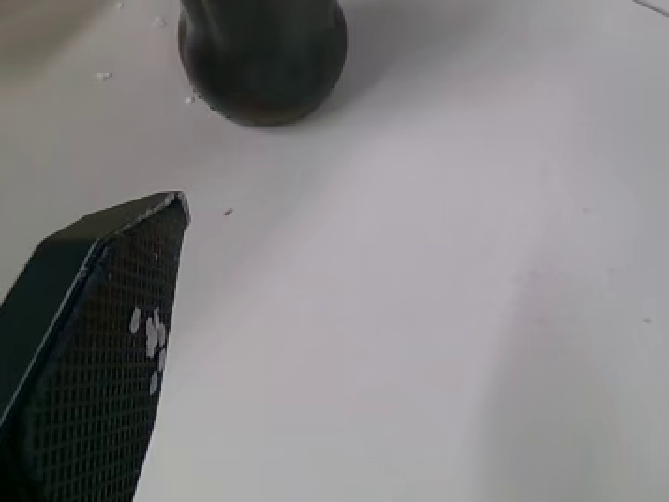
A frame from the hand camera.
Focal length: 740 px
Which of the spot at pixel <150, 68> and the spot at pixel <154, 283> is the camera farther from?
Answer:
The spot at pixel <150, 68>
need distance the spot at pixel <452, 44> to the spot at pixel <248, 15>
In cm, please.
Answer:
Around 10.2 centimetres
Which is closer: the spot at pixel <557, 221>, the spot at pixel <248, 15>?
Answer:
The spot at pixel <248, 15>
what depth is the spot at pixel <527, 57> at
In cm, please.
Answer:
Around 27.9 centimetres
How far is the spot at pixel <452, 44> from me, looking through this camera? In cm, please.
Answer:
Around 28.0 centimetres
